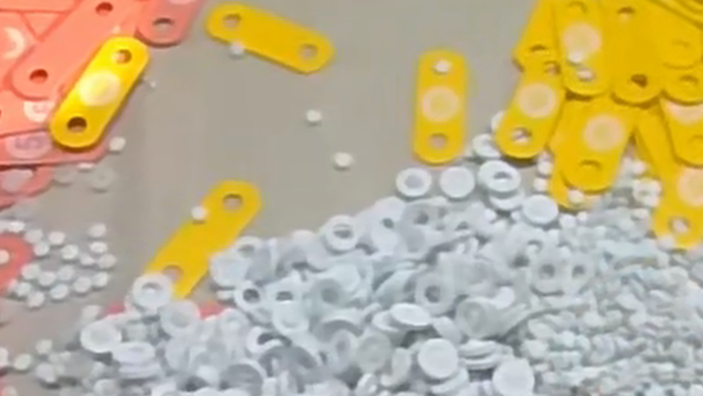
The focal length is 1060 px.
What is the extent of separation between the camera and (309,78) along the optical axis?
50.3 cm

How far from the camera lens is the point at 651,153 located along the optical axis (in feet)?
1.503

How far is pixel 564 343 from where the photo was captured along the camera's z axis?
1.345 feet

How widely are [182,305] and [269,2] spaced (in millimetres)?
168

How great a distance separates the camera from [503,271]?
42.2cm

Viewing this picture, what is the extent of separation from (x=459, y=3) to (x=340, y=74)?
7.1 cm

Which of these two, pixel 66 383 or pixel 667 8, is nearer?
pixel 66 383

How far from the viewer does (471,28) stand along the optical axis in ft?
1.675

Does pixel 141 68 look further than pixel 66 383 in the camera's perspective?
Yes

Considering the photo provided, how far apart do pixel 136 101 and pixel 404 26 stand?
131 mm

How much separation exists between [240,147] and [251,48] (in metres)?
0.056

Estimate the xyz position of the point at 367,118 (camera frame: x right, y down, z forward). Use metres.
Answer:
(0.008, -0.036, 0.487)

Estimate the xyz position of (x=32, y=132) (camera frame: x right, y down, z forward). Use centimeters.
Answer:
(-14.3, -3.0, 49.4)

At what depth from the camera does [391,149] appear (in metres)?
0.477

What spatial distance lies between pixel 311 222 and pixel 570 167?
11.6 centimetres

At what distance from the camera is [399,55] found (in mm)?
505

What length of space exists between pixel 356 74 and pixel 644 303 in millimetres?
174

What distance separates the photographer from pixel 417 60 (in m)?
0.503

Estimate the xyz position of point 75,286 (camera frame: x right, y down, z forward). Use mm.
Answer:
(-115, 37, 457)

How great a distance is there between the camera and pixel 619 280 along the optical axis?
426mm
